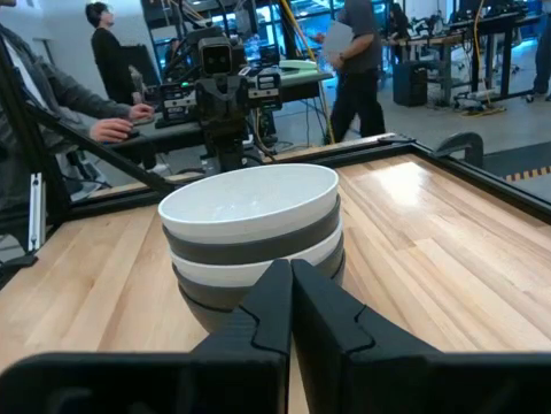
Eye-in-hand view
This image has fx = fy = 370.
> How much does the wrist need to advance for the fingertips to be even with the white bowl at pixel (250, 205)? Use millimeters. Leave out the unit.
254
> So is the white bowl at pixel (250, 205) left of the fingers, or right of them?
left
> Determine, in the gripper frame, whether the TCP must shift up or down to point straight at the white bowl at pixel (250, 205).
down
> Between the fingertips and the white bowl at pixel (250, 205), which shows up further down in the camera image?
the fingertips
